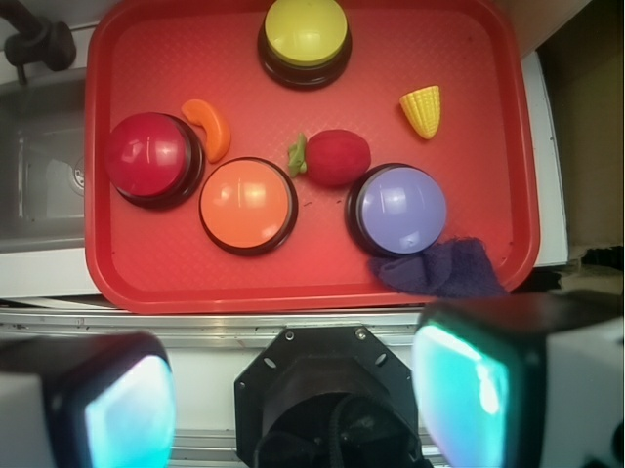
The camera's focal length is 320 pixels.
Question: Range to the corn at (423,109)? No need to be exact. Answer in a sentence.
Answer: Its depth is about 28 cm.

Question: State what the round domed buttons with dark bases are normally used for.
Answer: They are normally pressed by hand to trigger something, such as a sound or a signal.

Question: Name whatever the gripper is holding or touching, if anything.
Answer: Nothing.

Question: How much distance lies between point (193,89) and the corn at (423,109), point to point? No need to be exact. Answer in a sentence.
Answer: It's about 21 cm.

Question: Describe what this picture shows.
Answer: A red tray holds four domed buttons in yellow, red, orange and purple, along with a toy corn piece, a curved orange item, a red plush-looking item with a green top and a dark purple cloth, with a sink to the left and the gripper at the bottom edge.

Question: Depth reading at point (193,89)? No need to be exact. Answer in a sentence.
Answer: It's roughly 30 cm from the lens.

